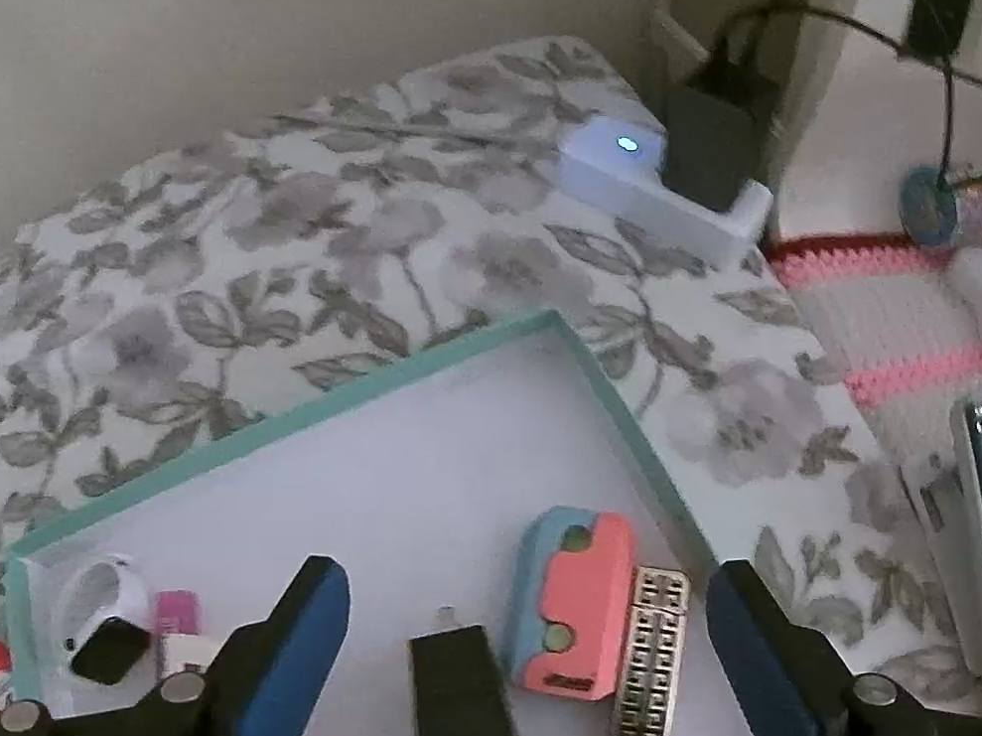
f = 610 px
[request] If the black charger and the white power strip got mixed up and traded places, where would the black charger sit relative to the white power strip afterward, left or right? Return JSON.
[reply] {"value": "right"}
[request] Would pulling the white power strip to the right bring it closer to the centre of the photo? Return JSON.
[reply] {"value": "no"}
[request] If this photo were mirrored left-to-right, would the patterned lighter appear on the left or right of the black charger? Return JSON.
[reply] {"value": "left"}
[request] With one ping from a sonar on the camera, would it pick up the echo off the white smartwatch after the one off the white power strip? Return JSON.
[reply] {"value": "no"}
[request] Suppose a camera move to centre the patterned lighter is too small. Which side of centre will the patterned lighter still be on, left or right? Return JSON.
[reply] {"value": "right"}
